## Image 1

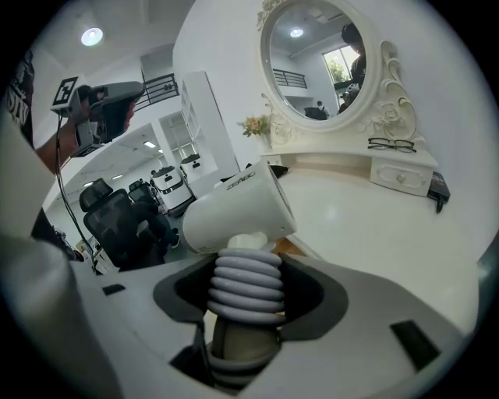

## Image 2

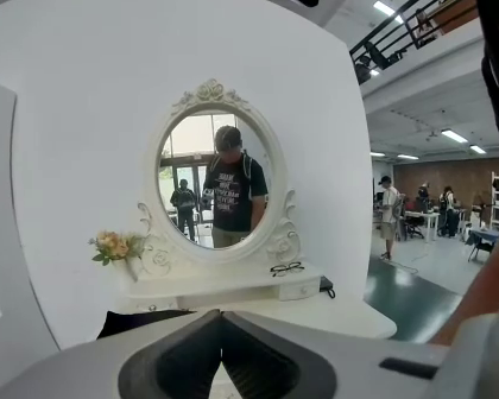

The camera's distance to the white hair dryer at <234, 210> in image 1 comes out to 10 cm.
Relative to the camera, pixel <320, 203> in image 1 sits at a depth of 26 cm.
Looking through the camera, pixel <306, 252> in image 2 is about 78 cm away.
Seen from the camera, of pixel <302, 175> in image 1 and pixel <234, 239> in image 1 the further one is pixel <302, 175> in image 1.
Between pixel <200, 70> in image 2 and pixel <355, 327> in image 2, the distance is 106 cm.
